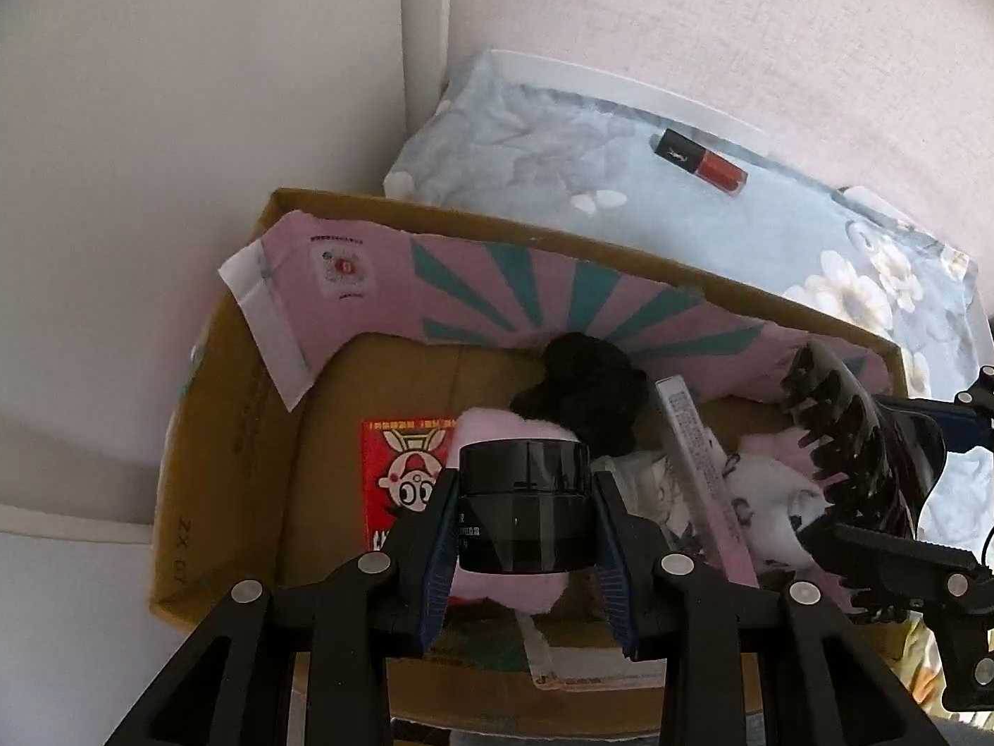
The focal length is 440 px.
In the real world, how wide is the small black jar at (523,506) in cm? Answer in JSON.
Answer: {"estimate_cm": 3.4}
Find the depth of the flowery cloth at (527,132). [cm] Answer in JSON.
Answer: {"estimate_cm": 32.4}
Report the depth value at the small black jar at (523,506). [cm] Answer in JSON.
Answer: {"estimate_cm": 10.1}
